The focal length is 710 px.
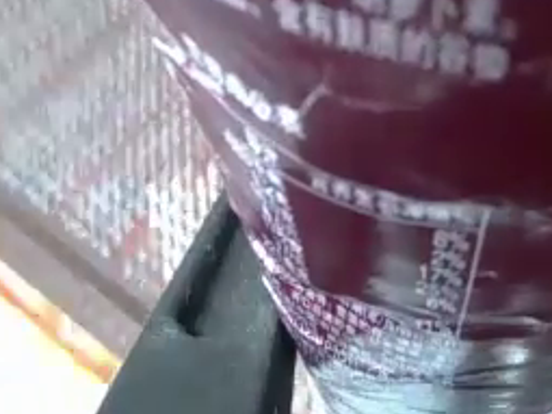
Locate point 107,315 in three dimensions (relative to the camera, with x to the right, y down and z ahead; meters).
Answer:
(-0.082, 0.054, 0.379)

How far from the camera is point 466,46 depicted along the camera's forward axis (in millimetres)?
39

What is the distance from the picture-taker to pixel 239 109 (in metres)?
0.053

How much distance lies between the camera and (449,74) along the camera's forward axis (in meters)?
0.041

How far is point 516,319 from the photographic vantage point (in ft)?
0.215

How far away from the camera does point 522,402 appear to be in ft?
0.286

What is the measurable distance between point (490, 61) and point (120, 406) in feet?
0.190

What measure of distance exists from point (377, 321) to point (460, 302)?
0.011 meters

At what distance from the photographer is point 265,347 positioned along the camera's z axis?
0.288 ft

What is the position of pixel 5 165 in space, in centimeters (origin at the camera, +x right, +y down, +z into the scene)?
(-17.8, -2.9, 50.8)

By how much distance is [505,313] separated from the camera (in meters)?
0.064

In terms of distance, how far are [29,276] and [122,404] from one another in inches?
13.07

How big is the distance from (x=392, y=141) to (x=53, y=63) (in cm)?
53.1

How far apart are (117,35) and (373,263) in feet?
1.686

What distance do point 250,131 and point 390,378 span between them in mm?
42

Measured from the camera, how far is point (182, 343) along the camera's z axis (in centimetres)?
8.8

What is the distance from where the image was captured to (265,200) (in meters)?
0.062

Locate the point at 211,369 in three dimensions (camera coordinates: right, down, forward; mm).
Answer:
(-7, 18, 85)
